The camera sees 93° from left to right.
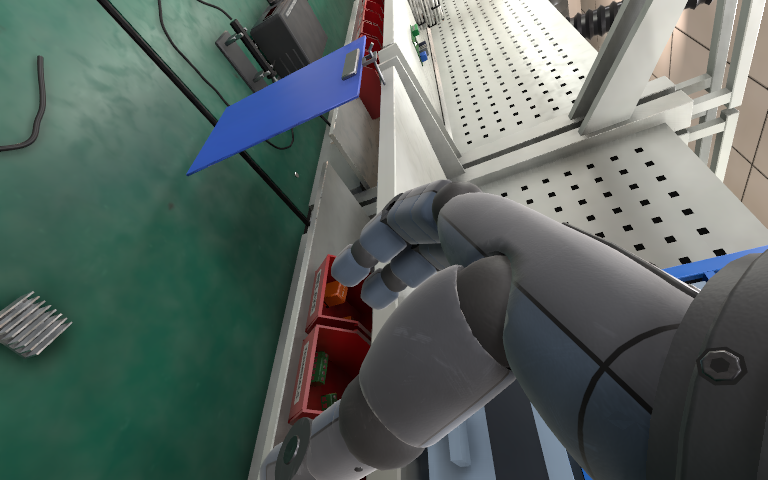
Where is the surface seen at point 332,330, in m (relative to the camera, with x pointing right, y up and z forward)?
(-0.063, -0.110, 0.444)

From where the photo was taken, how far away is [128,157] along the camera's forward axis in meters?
0.511

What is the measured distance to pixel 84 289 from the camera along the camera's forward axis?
1.355 feet

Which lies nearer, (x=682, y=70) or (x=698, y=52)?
(x=698, y=52)

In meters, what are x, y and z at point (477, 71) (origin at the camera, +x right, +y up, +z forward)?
(0.264, 0.477, 1.034)

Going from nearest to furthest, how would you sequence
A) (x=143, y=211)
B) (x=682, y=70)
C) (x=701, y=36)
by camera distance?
(x=143, y=211) < (x=701, y=36) < (x=682, y=70)

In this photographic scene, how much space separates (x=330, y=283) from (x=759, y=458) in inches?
20.53

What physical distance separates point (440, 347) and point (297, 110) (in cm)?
49.3

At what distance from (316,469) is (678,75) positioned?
14.311 feet

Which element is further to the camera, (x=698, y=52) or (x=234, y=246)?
(x=698, y=52)

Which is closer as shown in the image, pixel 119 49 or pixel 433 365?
pixel 433 365

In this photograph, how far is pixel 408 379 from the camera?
0.243 feet

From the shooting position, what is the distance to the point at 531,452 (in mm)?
185

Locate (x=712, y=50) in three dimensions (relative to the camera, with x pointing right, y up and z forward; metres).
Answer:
(0.555, 0.320, 0.618)

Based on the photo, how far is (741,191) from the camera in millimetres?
2884

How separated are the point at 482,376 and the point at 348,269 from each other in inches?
4.12

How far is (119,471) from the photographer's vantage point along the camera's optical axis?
1.287ft

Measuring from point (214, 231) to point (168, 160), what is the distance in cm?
12.9

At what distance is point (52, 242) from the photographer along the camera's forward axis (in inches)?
15.68

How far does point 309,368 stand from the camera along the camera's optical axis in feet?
1.324

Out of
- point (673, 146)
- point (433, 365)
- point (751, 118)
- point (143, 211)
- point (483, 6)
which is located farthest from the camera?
point (751, 118)

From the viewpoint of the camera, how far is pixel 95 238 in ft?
1.443
